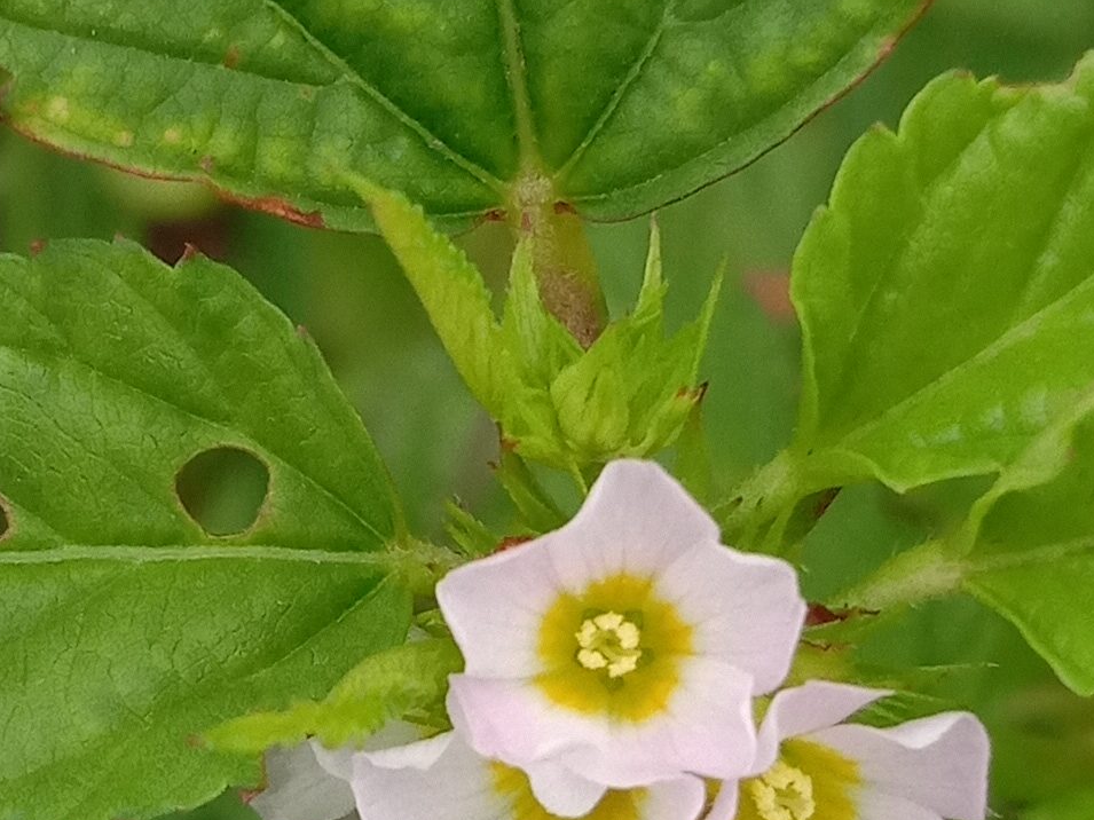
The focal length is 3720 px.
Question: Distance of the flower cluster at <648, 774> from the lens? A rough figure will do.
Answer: 11 cm

